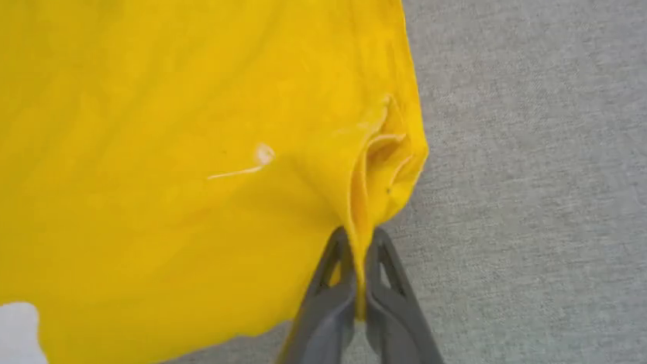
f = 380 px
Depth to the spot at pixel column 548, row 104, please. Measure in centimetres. It's roughly 14.8 cm from the lens.
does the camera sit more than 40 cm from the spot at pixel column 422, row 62 no
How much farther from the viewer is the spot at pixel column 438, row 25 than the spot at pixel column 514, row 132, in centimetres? Around 2.3 cm, I think.
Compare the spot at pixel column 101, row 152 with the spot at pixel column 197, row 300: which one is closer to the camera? Looks like the spot at pixel column 197, row 300.
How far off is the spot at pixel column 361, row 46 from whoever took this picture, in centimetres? About 16.9 cm from the camera.
